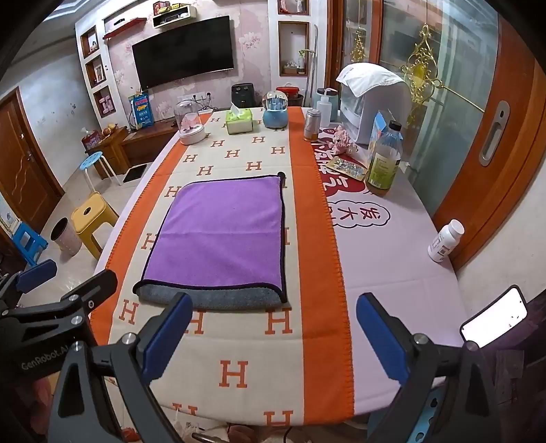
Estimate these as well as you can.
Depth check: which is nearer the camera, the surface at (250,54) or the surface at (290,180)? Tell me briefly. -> The surface at (290,180) is closer.
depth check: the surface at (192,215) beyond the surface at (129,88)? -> no
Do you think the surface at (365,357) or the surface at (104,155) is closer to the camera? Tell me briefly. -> Pretty sure it's the surface at (365,357).
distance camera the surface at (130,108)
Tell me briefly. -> The depth is 6.1 ft.
